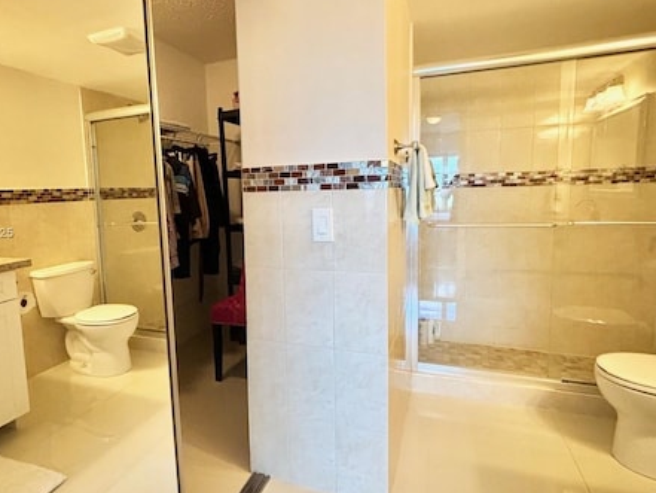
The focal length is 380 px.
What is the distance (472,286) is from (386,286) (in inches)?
71.8

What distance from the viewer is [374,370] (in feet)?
4.82

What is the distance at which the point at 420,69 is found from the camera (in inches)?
86.2

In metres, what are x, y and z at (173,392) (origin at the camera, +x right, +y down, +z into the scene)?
(-0.45, 0.41, 1.07)

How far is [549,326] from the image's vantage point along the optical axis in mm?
2878

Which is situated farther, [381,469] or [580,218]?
[580,218]

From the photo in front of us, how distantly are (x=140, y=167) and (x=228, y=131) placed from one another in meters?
2.07

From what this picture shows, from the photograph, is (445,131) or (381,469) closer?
(381,469)

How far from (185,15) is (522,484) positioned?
115 inches

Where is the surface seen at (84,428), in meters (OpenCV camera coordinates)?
(-0.77, 0.57, 1.15)

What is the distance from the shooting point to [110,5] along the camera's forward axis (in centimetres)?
100

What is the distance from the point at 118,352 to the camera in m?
1.18

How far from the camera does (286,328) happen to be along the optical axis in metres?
1.54

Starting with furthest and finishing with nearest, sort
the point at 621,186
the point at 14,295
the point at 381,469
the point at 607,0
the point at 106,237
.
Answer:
the point at 621,186
the point at 607,0
the point at 381,469
the point at 106,237
the point at 14,295

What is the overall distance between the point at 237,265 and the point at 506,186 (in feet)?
6.89

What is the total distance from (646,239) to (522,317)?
2.99 ft

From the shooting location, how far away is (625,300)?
276cm

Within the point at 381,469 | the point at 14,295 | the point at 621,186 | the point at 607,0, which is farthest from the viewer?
the point at 621,186

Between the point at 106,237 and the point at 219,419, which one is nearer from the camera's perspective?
the point at 106,237

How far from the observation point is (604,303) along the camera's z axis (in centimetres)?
279

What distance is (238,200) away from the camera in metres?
2.97

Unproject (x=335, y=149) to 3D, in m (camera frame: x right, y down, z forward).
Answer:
(0.02, -0.36, 1.39)

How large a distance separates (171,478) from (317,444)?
591mm
